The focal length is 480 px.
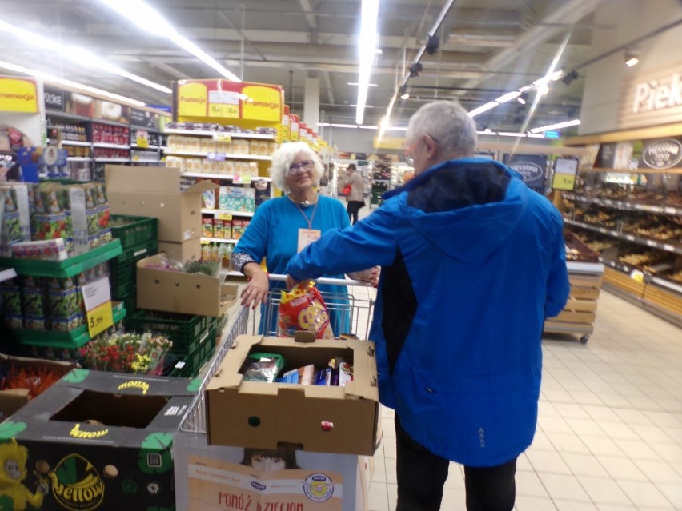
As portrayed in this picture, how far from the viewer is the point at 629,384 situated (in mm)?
4289

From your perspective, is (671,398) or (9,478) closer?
(9,478)

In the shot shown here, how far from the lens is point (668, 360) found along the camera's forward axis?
4.94 meters

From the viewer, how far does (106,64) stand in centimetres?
1219

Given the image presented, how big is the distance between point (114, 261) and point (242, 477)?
223 cm

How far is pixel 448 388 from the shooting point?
4.36 ft

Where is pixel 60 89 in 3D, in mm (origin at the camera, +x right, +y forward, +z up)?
(-4688, 8023, 2769)

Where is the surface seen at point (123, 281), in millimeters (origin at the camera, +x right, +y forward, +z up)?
(-1400, 3094, -170)

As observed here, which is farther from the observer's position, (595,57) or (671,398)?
(595,57)

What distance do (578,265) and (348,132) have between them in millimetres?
26157

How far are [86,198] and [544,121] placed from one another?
26.4 m

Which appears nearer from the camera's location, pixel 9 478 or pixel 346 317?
pixel 9 478

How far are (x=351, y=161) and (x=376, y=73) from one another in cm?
1121

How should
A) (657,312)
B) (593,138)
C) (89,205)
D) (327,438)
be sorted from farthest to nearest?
1. (593,138)
2. (657,312)
3. (89,205)
4. (327,438)

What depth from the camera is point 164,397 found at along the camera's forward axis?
1598 mm

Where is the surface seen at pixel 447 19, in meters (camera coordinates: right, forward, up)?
(2.24, 10.05, 4.94)

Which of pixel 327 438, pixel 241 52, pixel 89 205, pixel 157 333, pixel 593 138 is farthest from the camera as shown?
pixel 241 52

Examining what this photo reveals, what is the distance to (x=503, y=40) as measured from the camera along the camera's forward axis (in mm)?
9414

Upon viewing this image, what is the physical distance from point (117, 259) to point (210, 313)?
67 cm

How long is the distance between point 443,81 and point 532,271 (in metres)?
17.7

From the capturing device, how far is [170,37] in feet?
23.7

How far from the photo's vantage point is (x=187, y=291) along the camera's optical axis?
126 inches

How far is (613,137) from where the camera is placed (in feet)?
26.4
